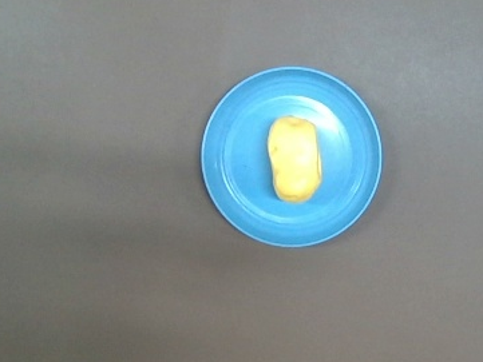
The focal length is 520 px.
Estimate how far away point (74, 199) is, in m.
0.598
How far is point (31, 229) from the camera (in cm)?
60.6
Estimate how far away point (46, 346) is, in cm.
62.9
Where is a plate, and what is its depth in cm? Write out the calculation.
Pixel: (234, 158)
Opposite edges: (202, 156), (381, 156)
Apparent size = 381 − 202 = 179 px
Real size ≈ 19.5 cm
Depth = focal length × real size ÷ apparent size = 520 × 19.5 ÷ 179 = 56.6 cm
